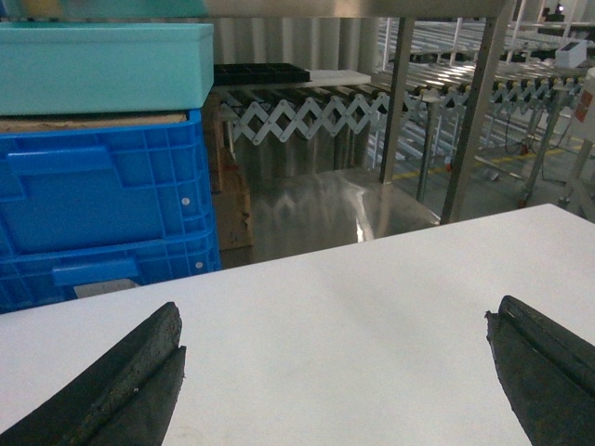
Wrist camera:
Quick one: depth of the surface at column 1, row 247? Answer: 0.472 m.
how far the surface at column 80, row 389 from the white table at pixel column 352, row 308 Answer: 0.432 m.
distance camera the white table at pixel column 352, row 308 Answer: 0.485 m.
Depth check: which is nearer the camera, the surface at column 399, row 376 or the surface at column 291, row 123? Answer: The surface at column 399, row 376.
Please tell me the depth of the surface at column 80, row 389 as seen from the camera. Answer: 0.071 m.
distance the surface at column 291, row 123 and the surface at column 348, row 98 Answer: 0.261 m.
